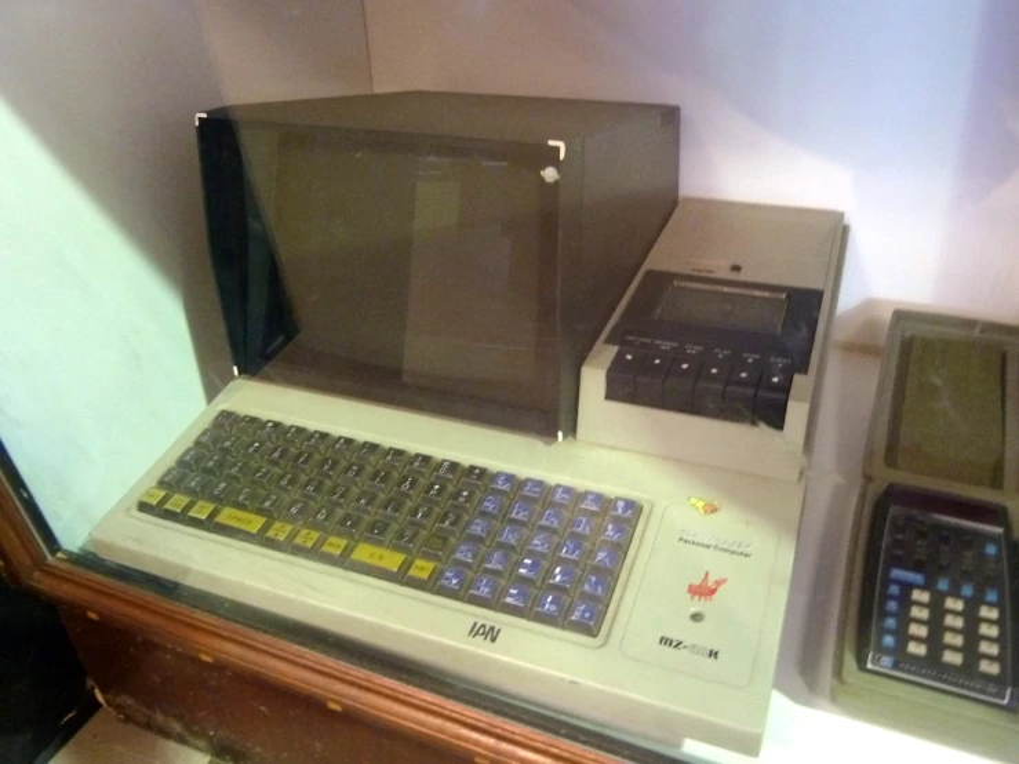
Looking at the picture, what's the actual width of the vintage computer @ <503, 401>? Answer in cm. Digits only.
38.9
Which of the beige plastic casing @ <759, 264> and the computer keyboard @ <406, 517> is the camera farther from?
beige plastic casing
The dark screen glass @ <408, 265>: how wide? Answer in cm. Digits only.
25.2
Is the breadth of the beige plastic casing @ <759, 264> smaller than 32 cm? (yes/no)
Yes.
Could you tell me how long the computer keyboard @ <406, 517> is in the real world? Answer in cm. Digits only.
28.3
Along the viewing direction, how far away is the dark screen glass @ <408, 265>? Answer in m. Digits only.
0.855
